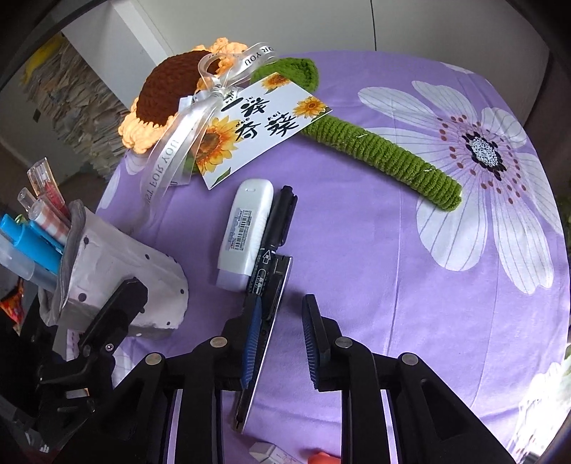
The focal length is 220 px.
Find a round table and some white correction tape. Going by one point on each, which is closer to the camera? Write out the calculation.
Round table: at (428, 285), depth: about 11.0 cm
White correction tape: at (244, 232), depth: about 13.5 cm
Compare the depths: 11.0 < 13.5
Closer: round table
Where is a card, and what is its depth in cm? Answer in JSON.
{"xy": [260, 125], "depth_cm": 15.1}
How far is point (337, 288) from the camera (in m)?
0.13
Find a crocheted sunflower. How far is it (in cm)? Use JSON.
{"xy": [167, 93], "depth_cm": 17.8}
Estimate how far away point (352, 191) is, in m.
0.14
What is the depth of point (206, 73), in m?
0.15
